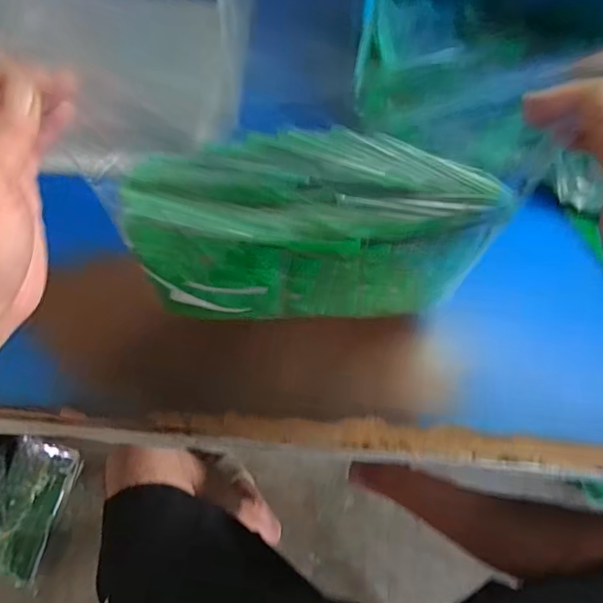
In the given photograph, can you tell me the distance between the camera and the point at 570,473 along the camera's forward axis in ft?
1.392

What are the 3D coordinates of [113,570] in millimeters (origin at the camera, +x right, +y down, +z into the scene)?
(-230, 329, 580)

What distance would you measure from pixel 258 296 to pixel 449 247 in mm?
141

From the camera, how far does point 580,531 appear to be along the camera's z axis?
60.2cm

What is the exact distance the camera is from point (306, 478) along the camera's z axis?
1124 mm

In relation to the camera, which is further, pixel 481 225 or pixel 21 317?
pixel 481 225

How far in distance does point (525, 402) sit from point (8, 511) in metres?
1.056

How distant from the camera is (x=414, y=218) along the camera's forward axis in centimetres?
30.8

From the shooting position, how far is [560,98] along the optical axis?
0.255 metres

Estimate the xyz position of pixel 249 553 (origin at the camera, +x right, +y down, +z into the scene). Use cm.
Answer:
(-6.7, 32.2, 60.5)

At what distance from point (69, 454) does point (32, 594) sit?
286 mm

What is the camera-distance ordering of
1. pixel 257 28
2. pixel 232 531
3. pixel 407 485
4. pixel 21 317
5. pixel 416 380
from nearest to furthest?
pixel 21 317 → pixel 416 380 → pixel 232 531 → pixel 257 28 → pixel 407 485

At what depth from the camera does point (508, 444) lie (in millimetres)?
421

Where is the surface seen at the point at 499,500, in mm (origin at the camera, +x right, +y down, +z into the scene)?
(288, 291, 690)

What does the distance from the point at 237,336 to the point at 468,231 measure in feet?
0.861

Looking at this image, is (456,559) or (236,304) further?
(456,559)

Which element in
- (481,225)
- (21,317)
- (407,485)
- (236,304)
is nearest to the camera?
(21,317)

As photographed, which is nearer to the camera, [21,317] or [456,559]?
[21,317]

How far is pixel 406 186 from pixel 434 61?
341mm

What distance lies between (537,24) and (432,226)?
0.458 m

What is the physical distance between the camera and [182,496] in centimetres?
62.9

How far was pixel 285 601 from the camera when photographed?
58.4 centimetres

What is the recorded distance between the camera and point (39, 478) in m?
1.030
